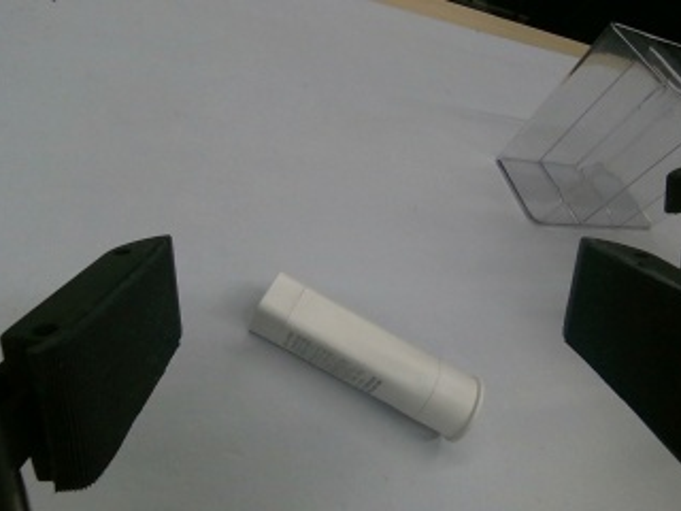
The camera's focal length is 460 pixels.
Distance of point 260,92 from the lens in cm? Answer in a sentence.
Point 260,92 sits 26.4 cm from the camera.
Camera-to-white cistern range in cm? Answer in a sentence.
I can't spot any white cistern.
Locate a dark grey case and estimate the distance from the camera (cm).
I can't find the dark grey case in this picture.
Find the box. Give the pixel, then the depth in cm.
626,133, 24.4 cm
